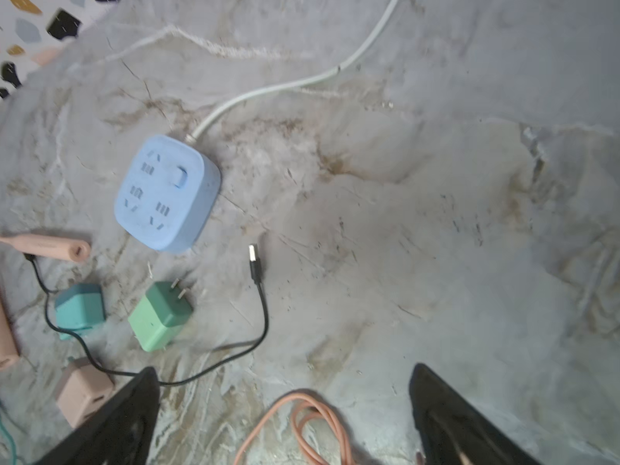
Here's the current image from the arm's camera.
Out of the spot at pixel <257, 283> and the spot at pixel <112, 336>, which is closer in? The spot at pixel <257, 283> is nearer the lens.
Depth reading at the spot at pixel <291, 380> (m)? Roughly 0.203 meters from the viewpoint.
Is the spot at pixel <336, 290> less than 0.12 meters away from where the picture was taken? No.
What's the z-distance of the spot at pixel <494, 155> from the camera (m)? I'd say 0.194 meters.
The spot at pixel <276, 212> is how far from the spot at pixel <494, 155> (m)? Around 0.165 meters.
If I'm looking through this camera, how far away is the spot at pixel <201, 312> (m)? I'd estimate 0.235 meters.
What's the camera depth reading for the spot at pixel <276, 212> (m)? About 0.231 meters.
